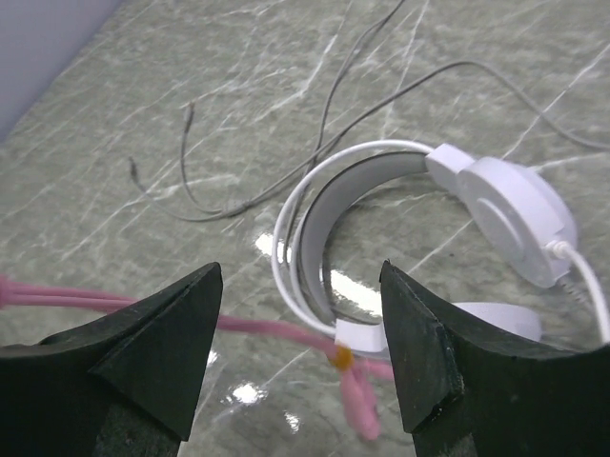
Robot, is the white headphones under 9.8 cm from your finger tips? No
